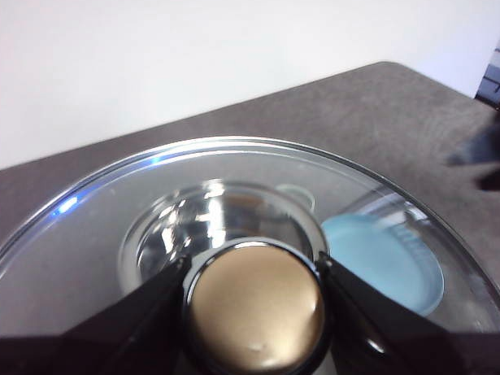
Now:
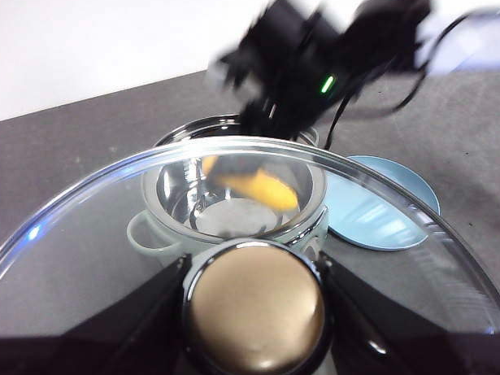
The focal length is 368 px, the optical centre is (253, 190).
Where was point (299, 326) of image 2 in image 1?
moved
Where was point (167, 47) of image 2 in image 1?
[152, 96]
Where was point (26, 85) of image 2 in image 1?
[2, 141]
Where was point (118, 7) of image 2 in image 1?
[100, 59]
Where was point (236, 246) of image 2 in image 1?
moved
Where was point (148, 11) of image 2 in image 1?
[131, 62]
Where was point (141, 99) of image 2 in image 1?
[125, 150]
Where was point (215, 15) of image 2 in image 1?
[201, 63]
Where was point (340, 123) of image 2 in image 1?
hidden
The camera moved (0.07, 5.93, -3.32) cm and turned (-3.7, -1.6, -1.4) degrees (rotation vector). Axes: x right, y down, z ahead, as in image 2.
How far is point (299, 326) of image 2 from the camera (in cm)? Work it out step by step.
In image 1: it moved, so can't triangulate
Depth: about 9.5 cm
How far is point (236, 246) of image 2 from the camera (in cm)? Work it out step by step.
In image 1: it moved, so can't triangulate
Depth: about 10.9 cm
